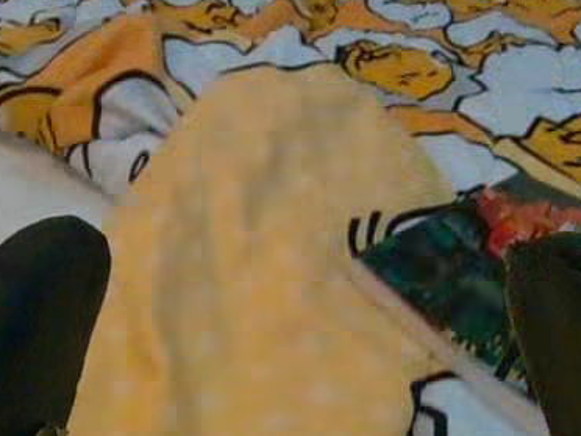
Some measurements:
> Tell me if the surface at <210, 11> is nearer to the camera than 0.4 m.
No
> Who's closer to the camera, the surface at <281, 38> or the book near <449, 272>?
book near <449, 272>
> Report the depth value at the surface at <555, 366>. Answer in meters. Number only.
0.090
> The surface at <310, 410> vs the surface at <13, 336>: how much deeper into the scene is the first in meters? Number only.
0.221
